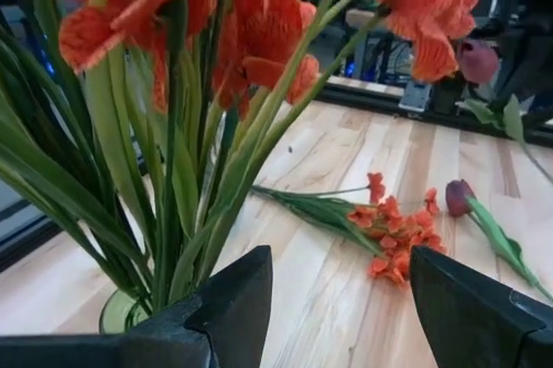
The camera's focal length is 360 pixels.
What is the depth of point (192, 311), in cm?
6.7
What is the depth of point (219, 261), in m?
0.361
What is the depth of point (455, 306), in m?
0.078
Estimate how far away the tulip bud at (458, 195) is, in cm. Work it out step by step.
Real size ≈ 4.4 cm
Opposite edges: (455, 181), (464, 214)
Apparent size = √((464 − 455)² + (214 − 181)²) = 34 px
Depth = focal length × real size / apparent size = 360 × 4.4 / 34 = 46.6 cm
